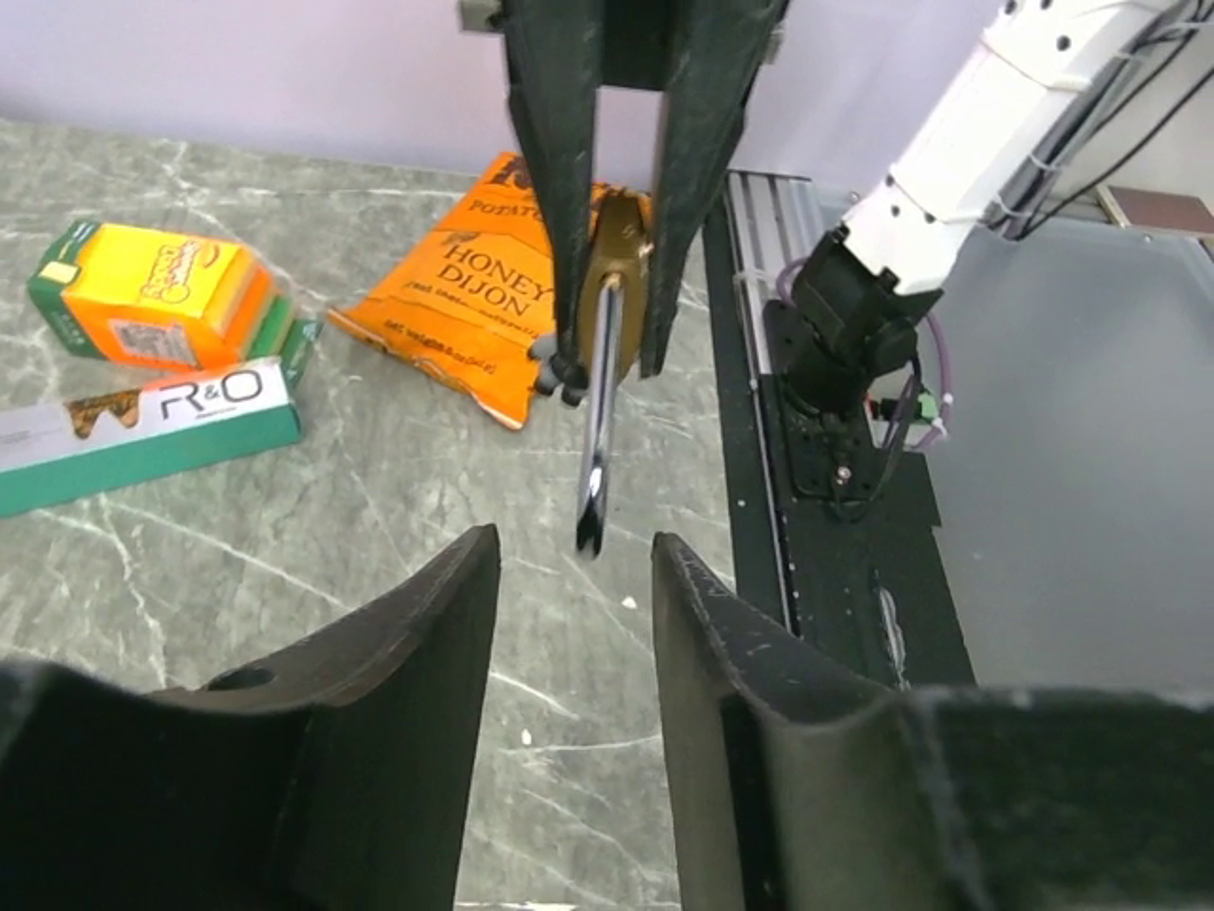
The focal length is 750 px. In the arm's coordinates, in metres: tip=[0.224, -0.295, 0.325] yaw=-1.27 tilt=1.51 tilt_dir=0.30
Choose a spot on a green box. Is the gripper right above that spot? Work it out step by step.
Green box: at (143, 435)
Spot straight below the gripper: (534, 827)
Error right in the image ≈ -0.258 m
Error up in the image ≈ 0.201 m
Image right, in the arm's axes = (cos(yaw), sin(yaw)) = (cos(-1.27), sin(-1.27)) = (0.296, -0.955)
Image up, in the arm's axes = (-sin(yaw), cos(yaw)) = (0.955, 0.296)
Move = error right · image right + error up · image up = -0.258 · (0.296, -0.955) + 0.201 · (0.955, 0.296) = (0.116, 0.306) m
New position = tip + move = (0.224, -0.295) + (0.116, 0.306) = (0.340, 0.011) m
Distance to move = √(0.116² + 0.306²) = 0.327 m
Lined up (within 0.02 m)? 0.327 ≥ 0.02, so no
